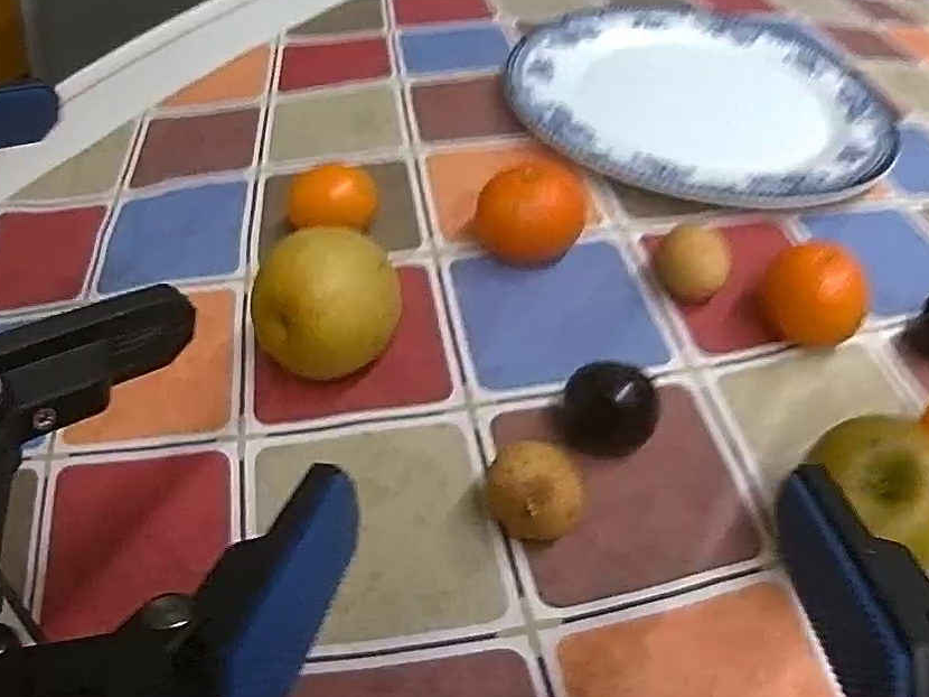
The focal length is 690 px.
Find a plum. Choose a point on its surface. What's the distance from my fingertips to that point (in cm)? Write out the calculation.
Where the fingertips would meet: at (572, 474), depth ≈ 12.9 cm
Plum: at (610, 406), depth ≈ 19.6 cm
Forward = object depth − fingertip depth = 19.6 − 12.9 = 6.7 cm
Right of the fingertips ≈ 1.2 cm
Down from the fingertips ≈ -0.1 cm
Straight-line distance = √(forward² + right² + down²) = √(6.7² + 1.2² + (-0.1)²) = 6.8 cm
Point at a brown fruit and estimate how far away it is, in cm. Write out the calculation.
Position in the image: (535, 490)
Edge pixels: (534, 439), (534, 545)
Size in pixels = 545 − 439 = 106 px
True size ≈ 2.9 cm
Depth = focal length × true size / size in pixels = 690 × 2.9 / 106 = 18.9 cm
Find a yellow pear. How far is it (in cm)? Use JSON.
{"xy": [325, 303], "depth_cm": 19.4}
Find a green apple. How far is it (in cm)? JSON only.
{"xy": [890, 482], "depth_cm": 15.8}
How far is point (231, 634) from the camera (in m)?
0.067
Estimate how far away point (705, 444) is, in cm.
21.1
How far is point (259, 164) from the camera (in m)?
0.307
